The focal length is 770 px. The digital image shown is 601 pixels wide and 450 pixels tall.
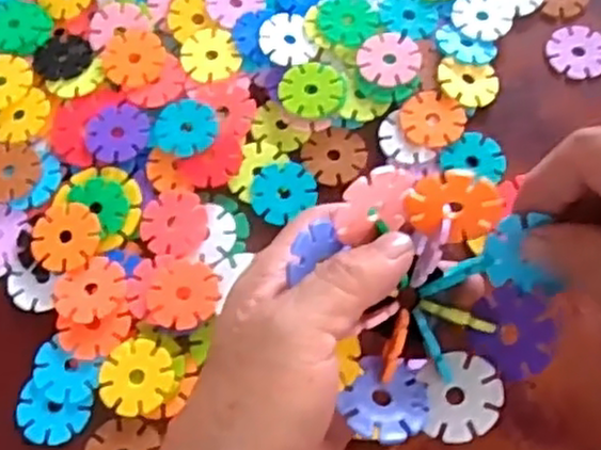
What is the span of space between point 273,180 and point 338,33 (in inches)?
3.46

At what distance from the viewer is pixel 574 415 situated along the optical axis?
0.33 m

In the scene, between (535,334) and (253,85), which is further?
(253,85)

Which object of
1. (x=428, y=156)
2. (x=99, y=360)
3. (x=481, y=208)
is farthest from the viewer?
(x=428, y=156)

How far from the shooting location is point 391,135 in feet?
1.24

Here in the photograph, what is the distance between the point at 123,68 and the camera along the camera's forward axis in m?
0.39

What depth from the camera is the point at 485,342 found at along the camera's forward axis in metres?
0.27

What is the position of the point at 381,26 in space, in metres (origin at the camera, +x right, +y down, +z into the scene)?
(0.043, -0.105, 0.397)

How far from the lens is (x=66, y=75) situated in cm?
39.1

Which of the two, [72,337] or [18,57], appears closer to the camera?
[72,337]

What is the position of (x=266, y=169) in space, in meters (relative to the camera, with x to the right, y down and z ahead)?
(-0.017, -0.027, 0.372)

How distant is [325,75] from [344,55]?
0.02 meters

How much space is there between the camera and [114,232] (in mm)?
361

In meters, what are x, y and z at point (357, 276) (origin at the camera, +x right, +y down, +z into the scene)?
(0.018, 0.016, 0.242)

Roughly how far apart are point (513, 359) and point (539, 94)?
0.17 m

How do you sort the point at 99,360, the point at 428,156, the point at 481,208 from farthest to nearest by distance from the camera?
the point at 428,156 > the point at 99,360 > the point at 481,208

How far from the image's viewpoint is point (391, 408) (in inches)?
10.35

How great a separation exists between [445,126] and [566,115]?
6.2 centimetres

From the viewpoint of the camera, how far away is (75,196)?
367mm

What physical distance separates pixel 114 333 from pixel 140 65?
0.14m

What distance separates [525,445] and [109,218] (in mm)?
211

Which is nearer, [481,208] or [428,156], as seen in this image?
[481,208]

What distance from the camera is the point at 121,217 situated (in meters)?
0.36
